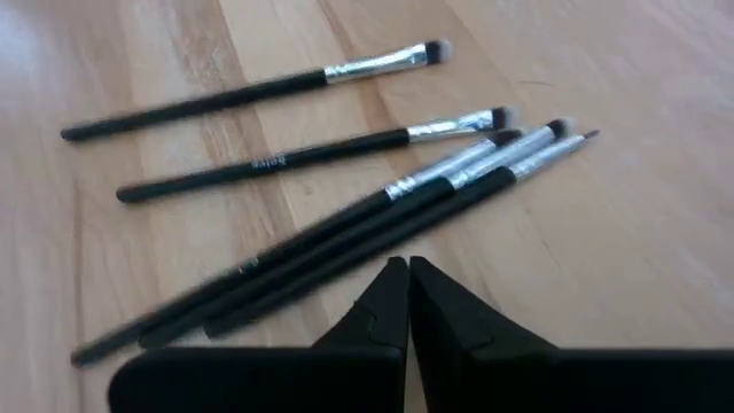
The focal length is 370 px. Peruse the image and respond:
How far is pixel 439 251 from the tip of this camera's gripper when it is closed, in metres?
0.013

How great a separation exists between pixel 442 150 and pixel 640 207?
0.208 feet

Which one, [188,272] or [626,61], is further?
[626,61]

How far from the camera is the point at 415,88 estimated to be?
5.56 inches

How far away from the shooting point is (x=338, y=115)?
13.9 cm

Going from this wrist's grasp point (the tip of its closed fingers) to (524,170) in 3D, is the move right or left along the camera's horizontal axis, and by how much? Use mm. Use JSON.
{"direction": "right", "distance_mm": 40}

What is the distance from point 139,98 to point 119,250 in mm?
67

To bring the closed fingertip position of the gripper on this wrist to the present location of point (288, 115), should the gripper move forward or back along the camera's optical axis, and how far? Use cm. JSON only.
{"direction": "forward", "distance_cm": 3.2}

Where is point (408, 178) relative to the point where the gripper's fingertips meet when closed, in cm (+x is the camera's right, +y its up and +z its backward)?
(0.3, 2.8, -1.3)

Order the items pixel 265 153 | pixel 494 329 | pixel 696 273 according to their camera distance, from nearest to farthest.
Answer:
pixel 494 329 → pixel 696 273 → pixel 265 153

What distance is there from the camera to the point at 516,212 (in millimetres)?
116

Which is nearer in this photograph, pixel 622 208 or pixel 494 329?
pixel 494 329

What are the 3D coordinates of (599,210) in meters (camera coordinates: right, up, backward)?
(0.071, -0.001, -0.114)

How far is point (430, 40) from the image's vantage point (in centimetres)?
15.1

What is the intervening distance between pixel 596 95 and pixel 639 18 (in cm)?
4.6

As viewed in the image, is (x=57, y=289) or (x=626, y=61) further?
(x=626, y=61)

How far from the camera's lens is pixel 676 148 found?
0.121 metres

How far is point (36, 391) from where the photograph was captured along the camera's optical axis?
10.6cm

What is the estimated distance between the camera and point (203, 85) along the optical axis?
151 mm

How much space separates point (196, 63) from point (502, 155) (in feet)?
0.427

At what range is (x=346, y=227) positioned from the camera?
11.8 cm

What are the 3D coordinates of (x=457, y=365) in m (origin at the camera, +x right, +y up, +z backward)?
(0.015, -0.027, -0.063)

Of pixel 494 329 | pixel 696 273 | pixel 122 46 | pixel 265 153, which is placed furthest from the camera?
pixel 122 46

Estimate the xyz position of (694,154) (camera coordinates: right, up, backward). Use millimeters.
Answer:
(106, 18, -120)

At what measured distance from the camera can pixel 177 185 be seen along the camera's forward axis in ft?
0.423

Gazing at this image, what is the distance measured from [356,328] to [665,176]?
115 millimetres

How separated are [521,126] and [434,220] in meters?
0.049
